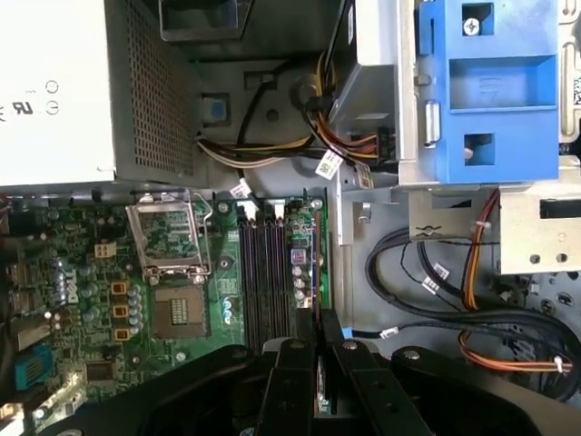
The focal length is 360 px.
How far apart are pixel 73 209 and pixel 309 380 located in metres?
0.259

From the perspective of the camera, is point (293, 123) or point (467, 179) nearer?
point (467, 179)

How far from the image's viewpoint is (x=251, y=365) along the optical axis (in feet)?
0.344

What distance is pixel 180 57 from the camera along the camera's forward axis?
0.227 meters

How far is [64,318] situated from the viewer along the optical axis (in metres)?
0.282

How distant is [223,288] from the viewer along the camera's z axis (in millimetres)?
282

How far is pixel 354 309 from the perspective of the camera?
298 millimetres

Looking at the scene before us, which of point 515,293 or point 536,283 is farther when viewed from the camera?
point 515,293

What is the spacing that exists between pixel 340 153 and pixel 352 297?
123mm

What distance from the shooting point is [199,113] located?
0.887 feet

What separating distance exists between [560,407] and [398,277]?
0.221m

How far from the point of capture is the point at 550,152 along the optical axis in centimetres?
12.2

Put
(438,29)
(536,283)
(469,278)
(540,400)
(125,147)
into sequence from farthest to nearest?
1. (536,283)
2. (469,278)
3. (125,147)
4. (438,29)
5. (540,400)

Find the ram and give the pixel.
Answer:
(316, 272)

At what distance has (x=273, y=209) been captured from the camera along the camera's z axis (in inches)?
10.32

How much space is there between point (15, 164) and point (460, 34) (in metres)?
0.166

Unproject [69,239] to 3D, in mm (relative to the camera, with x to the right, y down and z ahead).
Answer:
(-173, 13, 278)

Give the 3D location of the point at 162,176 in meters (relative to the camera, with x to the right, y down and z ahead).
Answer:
(-0.067, -0.024, 0.184)
